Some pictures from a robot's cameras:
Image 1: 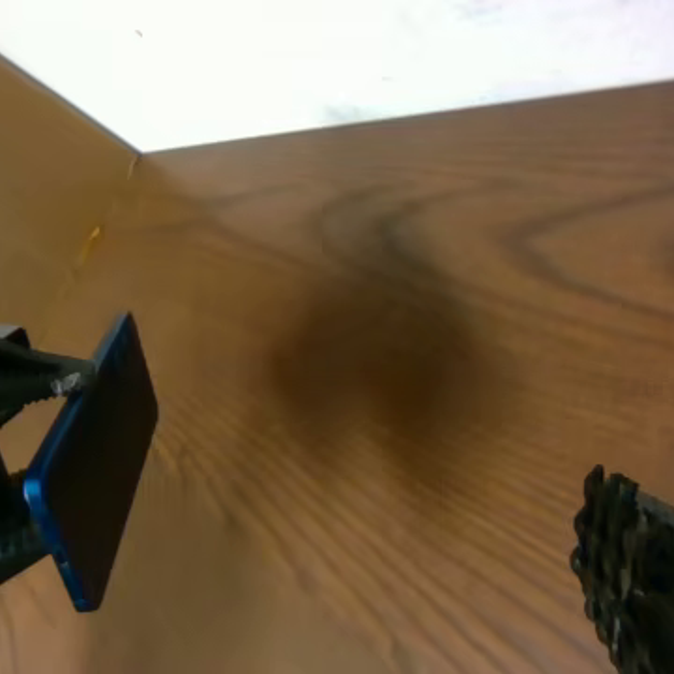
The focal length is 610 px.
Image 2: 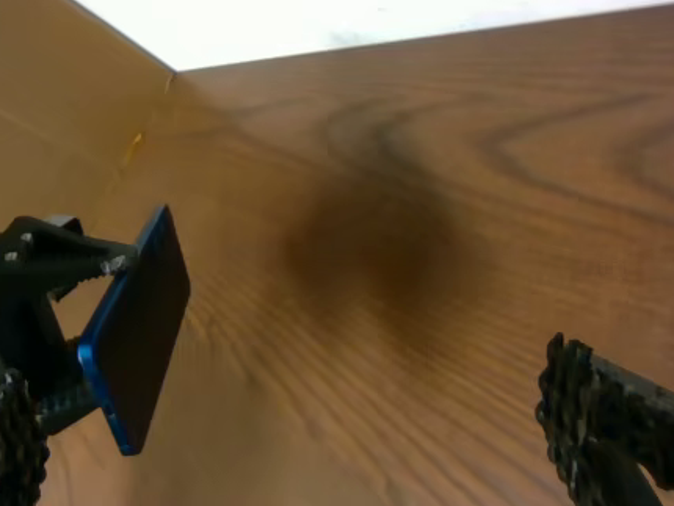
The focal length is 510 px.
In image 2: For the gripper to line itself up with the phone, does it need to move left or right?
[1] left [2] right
1
